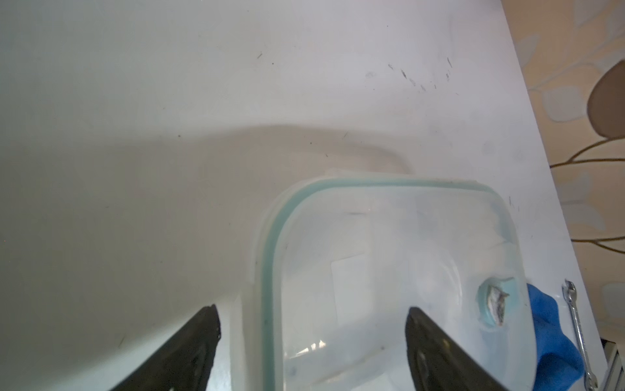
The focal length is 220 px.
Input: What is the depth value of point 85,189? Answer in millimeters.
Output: Depth: 110 mm.
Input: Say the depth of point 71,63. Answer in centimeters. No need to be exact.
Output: Its depth is about 11 cm.
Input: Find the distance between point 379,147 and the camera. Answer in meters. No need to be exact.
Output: It's about 0.20 m away.
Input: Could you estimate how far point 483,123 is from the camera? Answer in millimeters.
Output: The depth is 298 mm.
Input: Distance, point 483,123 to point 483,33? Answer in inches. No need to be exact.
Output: Roughly 6 in in a straight line.
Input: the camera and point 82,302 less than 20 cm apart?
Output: yes
